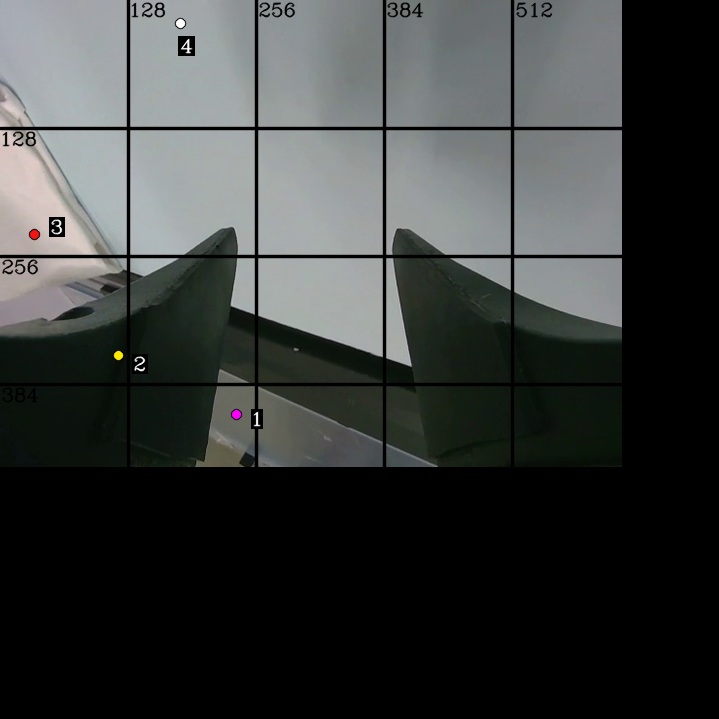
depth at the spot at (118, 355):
0.064m
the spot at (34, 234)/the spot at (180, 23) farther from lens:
the spot at (34, 234)
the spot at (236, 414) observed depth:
0.446m
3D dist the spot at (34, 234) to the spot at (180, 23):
0.367m
